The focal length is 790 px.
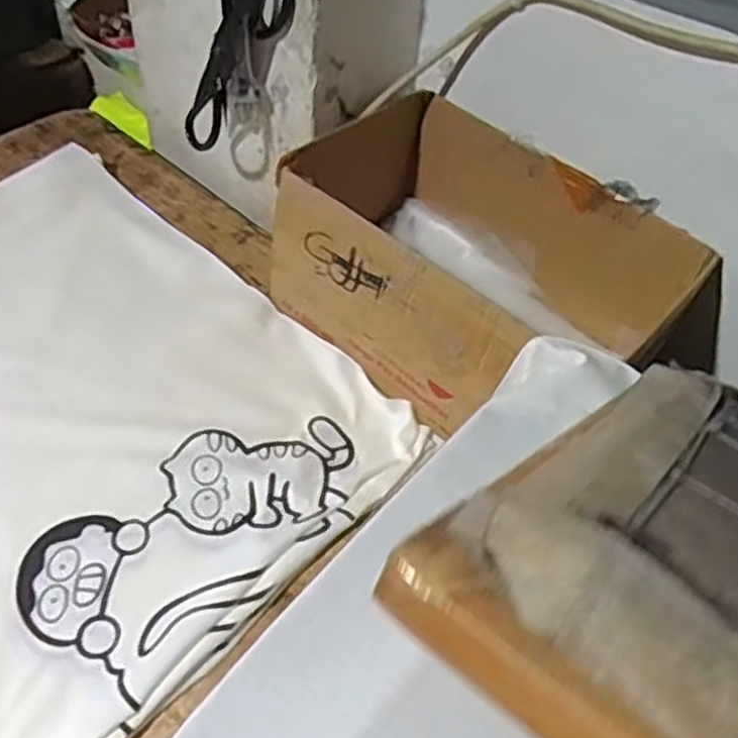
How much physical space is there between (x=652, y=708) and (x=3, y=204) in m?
0.89

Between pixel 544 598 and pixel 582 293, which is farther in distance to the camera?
pixel 582 293

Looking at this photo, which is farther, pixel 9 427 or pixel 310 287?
pixel 310 287

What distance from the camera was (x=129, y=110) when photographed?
1316 millimetres

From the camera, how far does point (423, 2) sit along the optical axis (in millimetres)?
852

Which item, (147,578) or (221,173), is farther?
(221,173)

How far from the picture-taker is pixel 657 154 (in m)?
0.76

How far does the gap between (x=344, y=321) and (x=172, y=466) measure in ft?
0.73

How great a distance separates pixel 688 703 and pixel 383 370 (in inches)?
22.69

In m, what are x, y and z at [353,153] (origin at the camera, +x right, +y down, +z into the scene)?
(-0.017, -0.232, 0.853)

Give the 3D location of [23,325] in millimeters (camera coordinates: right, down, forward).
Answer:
(-354, -45, 803)

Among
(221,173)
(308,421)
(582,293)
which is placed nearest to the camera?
(308,421)

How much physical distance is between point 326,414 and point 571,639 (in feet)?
1.87

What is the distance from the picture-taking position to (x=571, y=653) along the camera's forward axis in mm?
243

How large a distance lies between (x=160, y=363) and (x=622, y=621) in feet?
2.04

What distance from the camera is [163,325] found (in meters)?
0.83

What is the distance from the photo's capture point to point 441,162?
93.1cm

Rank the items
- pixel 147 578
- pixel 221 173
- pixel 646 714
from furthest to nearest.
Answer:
pixel 221 173 → pixel 147 578 → pixel 646 714

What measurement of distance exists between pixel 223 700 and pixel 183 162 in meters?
0.74

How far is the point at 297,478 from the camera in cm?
75.1

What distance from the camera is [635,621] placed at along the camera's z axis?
249mm

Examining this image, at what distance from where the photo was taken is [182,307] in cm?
84.2

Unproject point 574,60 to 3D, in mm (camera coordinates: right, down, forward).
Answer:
(198, -298, 767)
